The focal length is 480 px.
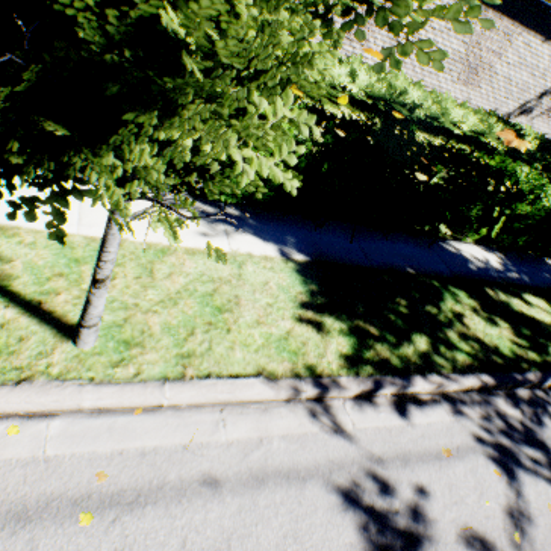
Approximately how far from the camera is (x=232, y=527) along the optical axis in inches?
162

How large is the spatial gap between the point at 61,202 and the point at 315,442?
3.20m

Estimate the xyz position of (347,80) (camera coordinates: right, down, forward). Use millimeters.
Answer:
(1493, -4060, 9472)

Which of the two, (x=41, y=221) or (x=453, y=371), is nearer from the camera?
(x=41, y=221)

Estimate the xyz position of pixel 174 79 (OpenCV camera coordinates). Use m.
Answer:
(-0.49, -0.97, 2.34)

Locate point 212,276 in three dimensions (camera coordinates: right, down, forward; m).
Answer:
(-0.70, -0.04, 5.96)

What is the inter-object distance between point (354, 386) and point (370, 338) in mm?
856

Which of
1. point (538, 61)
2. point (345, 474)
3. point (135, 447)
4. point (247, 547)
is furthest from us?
point (538, 61)

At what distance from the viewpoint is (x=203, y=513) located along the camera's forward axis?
4.13 meters

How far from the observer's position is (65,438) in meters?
4.22

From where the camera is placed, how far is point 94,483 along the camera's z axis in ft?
13.3

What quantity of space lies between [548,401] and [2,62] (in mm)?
7153

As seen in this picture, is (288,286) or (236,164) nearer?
(236,164)

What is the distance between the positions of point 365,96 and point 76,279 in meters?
7.10

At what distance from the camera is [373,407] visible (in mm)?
5458

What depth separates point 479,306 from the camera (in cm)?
762

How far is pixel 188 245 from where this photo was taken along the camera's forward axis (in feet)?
20.4

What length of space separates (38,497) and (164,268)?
2488mm

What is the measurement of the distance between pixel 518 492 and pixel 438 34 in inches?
360

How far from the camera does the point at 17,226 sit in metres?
5.51

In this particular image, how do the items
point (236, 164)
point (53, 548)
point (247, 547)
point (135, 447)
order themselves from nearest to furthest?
point (236, 164) → point (53, 548) → point (247, 547) → point (135, 447)

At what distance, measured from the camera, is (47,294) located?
498 cm
